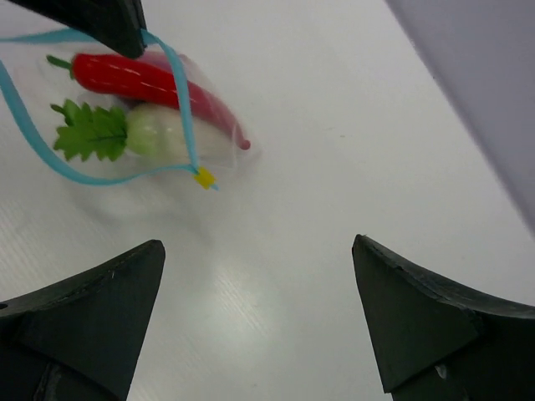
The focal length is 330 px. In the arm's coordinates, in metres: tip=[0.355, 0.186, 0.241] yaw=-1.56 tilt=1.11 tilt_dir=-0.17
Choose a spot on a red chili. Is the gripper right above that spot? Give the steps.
Red chili: at (109, 74)
Spot straight below the gripper: (198, 262)
Error right in the image ≈ -0.085 m
Error up in the image ≈ 0.138 m
Image right, in the arm's axes = (cos(yaw), sin(yaw)) = (cos(-1.56), sin(-1.56)) = (0.011, -1.000)
Image up, in the arm's axes = (-sin(yaw), cos(yaw)) = (1.000, 0.011)
Move = error right × image right + error up × image up = -0.085 × (0.011, -1.000) + 0.138 × (1.000, 0.011) = (0.137, 0.087) m
New position = tip + move = (0.355, 0.186) + (0.137, 0.087) = (0.492, 0.273) m
Distance to move = √(0.137² + 0.087²) = 0.162 m
Lined up (within 0.02 m)? 0.162 ≥ 0.02, so no
